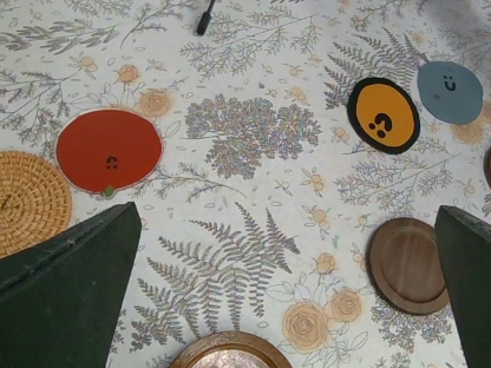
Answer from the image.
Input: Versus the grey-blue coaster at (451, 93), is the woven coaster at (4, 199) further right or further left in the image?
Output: Left.
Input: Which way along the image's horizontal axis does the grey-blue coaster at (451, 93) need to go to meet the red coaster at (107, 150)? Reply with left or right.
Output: Left.
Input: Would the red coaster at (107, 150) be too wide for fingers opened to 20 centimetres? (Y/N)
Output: N.
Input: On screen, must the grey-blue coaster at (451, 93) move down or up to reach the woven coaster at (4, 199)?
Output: Down.
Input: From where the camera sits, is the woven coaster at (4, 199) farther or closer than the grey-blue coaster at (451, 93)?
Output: Closer.
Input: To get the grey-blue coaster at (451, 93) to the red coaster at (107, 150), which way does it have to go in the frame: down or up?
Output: Down.
